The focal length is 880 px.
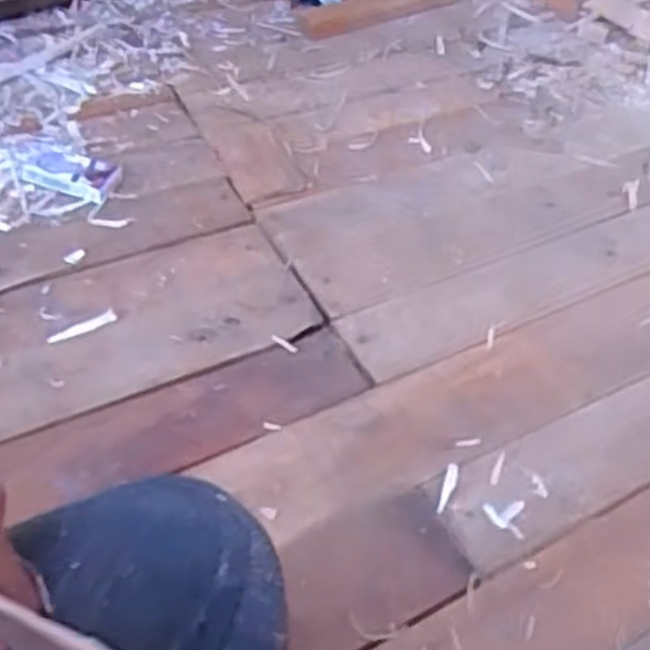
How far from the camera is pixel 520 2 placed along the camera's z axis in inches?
53.23

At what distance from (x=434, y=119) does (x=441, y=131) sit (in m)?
0.025

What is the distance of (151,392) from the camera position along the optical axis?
811mm

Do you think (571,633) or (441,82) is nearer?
(571,633)

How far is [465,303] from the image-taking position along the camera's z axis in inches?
35.01

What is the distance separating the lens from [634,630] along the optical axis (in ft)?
2.215

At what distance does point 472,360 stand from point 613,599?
245 millimetres

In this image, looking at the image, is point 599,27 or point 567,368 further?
point 599,27

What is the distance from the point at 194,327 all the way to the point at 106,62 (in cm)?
49.0

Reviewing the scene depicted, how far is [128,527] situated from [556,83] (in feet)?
3.175

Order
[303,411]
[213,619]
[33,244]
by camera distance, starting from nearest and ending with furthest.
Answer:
1. [213,619]
2. [303,411]
3. [33,244]

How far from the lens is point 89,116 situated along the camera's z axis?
1085 millimetres

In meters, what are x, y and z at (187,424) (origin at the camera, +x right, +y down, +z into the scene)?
(-0.117, 0.081, 0.798)

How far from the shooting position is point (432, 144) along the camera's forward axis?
109.4 cm

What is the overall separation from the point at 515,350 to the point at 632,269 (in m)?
0.195

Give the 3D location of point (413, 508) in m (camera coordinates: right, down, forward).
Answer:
(0.074, 0.145, 0.743)

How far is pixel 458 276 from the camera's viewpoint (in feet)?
3.012

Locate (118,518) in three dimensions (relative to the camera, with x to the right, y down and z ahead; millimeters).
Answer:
(-98, 90, 453)

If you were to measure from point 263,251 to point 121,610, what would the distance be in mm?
557

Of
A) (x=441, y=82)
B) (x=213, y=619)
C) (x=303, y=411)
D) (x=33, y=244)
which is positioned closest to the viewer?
(x=213, y=619)

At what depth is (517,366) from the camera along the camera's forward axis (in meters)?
0.844

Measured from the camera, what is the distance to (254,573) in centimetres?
45.6

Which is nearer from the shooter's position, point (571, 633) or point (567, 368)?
point (571, 633)
